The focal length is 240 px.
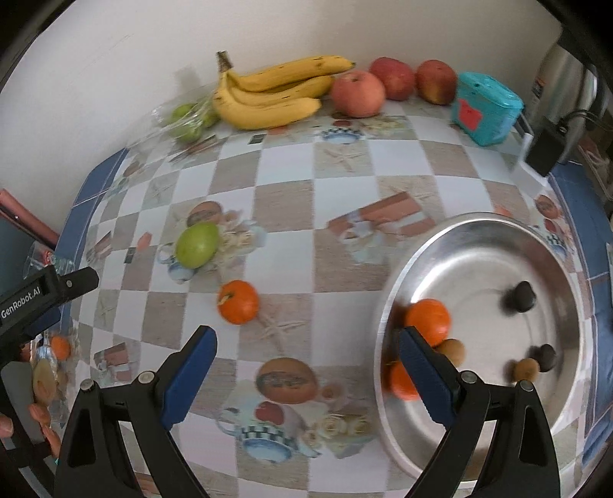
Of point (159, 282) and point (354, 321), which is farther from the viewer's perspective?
point (159, 282)

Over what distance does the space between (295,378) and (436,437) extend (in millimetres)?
134

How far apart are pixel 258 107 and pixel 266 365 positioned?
1.070ft

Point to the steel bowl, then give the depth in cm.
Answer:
(386,306), 15.4 cm

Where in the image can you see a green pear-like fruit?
(196, 244)

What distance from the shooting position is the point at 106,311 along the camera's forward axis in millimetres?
243

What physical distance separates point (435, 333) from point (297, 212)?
6.66 inches

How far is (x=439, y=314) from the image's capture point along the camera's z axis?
0.146 metres

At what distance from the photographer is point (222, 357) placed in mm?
194

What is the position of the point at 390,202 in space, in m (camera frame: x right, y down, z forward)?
(0.085, -0.061, 0.218)

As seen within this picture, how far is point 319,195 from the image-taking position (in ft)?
0.775

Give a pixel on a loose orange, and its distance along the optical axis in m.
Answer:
(237, 302), 0.181 m

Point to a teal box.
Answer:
(484, 108)

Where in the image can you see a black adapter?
[546, 148]

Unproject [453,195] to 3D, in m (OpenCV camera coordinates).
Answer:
(0.157, -0.071, 0.206)

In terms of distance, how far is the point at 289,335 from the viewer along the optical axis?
19.2 centimetres

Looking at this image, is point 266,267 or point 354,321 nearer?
point 354,321

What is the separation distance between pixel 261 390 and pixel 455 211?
250 mm

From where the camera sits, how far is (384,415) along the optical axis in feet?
0.416

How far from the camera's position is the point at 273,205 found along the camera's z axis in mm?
242

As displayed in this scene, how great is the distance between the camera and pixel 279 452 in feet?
0.498

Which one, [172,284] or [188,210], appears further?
[188,210]
